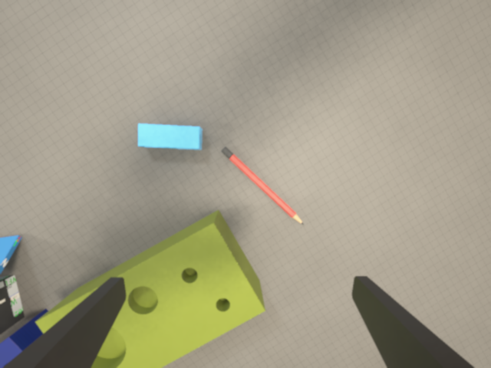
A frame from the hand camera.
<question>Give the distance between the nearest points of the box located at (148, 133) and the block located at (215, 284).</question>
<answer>~7.1 centimeters</answer>
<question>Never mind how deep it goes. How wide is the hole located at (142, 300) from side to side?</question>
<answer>~2.8 centimeters</answer>
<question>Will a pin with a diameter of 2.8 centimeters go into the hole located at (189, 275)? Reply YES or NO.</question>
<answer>NO</answer>
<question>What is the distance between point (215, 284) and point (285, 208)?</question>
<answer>~11.1 centimeters</answer>
